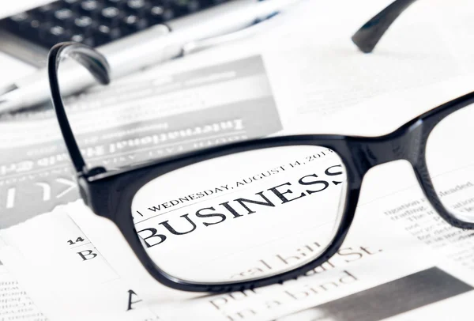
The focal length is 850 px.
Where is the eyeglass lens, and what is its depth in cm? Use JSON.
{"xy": [242, 213], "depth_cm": 22.2}
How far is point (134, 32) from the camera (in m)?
0.283
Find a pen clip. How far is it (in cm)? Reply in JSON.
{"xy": [223, 38], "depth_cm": 28.1}
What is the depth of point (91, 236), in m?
0.219
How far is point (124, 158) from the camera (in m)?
0.246
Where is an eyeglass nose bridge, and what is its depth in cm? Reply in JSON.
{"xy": [390, 147], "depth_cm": 21.3}
